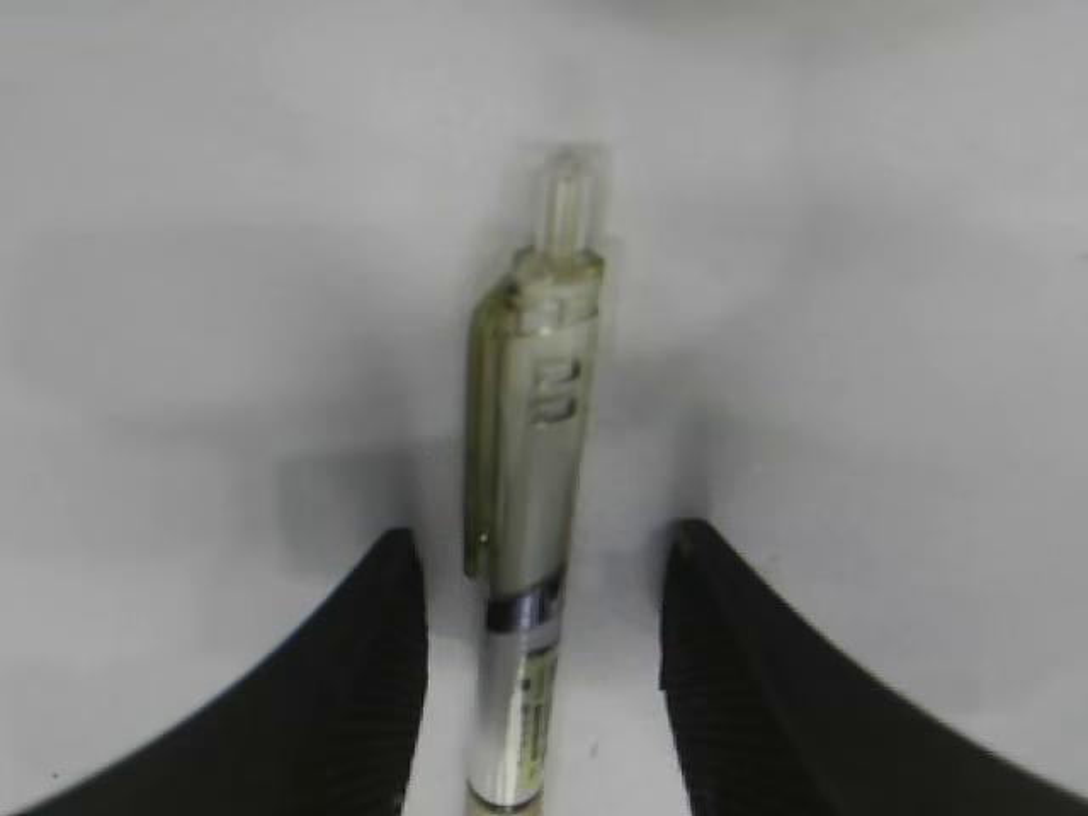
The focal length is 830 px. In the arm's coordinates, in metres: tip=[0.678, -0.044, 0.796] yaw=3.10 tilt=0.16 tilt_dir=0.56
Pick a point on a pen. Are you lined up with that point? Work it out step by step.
Pen: pixel (531, 510)
Spot straight below the gripper: (539, 550)
Offset right in the picture: about 0.000 m
Offset up in the picture: about 0.014 m
Picture right, in the arm's axes = (cos(yaw), sin(yaw)) = (cos(3.10), sin(3.10)) = (-0.999, 0.042)
Picture up, in the arm's axes = (-sin(yaw), cos(yaw)) = (-0.042, -0.999)
Move = offset right * picture right + offset up * picture up = 0.000 * (-0.999, 0.042) + 0.014 * (-0.042, -0.999) = (-0.001, -0.014) m
Goal = tip + move = (0.678, -0.044) + (-0.001, -0.014) = (0.677, -0.058) m
Distance to move = sqrt((-0.001)^2 + (-0.014)^2) = 0.014 m
Lined up (within 0.02 m)? 0.014 < 0.02, so yes
